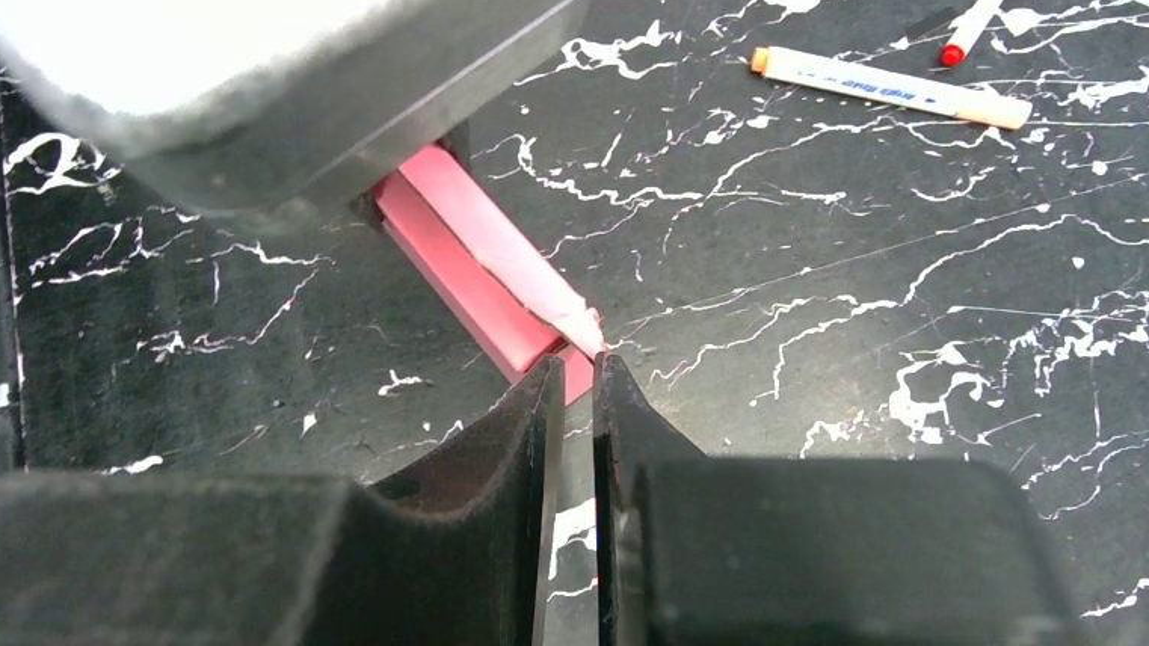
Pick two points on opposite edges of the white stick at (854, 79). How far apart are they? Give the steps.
Physical span ~ 12.3 cm
Endpoints: (752, 58), (1028, 117)
Span in pixels = sqrt((1028 - 752)**2 + (117 - 58)**2) = 282 px
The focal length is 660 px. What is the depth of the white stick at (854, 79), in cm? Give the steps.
Depth = focal length * physical span / span in pixels = 660 * 12.3 / 282 = 28.8 cm
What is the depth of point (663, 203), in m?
0.271
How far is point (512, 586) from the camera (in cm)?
8.2
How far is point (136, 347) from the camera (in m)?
0.243
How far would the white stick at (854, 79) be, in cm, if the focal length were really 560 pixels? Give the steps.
Depth = focal length * physical span / span in pixels = 560 * 12.3 / 282 = 24.4 cm
